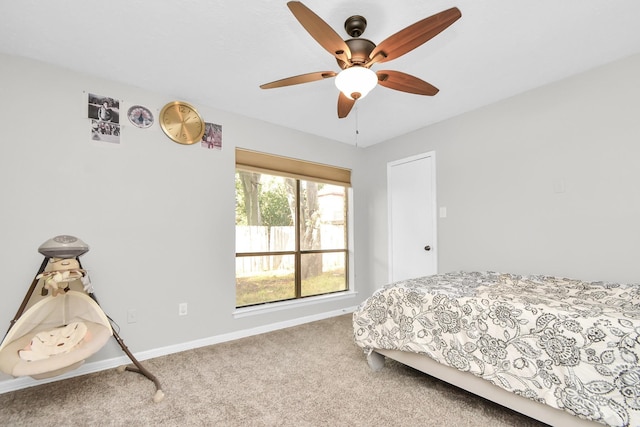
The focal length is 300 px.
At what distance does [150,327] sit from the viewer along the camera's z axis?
2648mm

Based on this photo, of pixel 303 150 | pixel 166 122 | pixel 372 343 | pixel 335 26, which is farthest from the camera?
pixel 303 150

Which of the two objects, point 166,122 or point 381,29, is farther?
point 166,122

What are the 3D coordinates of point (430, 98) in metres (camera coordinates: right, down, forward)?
(1.06, -1.10, 2.86)

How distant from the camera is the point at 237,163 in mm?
3234

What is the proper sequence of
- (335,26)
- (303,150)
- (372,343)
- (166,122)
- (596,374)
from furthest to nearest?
(303,150), (166,122), (372,343), (335,26), (596,374)

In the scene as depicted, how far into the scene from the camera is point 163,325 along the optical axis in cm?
271

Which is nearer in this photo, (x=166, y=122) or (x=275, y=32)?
(x=275, y=32)

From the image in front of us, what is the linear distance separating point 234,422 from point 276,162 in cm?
256

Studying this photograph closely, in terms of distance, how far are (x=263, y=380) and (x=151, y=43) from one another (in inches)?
99.5

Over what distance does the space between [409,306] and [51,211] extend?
277cm

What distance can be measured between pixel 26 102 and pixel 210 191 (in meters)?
1.47

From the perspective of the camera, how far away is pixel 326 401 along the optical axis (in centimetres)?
194

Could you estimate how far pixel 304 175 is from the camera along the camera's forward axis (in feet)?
12.4

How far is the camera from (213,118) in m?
3.06

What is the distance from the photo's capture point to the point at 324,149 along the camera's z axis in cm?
399

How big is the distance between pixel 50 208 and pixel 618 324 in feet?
11.7

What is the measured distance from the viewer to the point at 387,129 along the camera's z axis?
3666mm

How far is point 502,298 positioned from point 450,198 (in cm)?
168

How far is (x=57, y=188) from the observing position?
230 centimetres

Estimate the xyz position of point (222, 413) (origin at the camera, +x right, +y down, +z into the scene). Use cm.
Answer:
(-60, 122, 182)

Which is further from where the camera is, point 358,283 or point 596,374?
point 358,283

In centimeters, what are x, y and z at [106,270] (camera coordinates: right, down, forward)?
(-177, 47, 246)
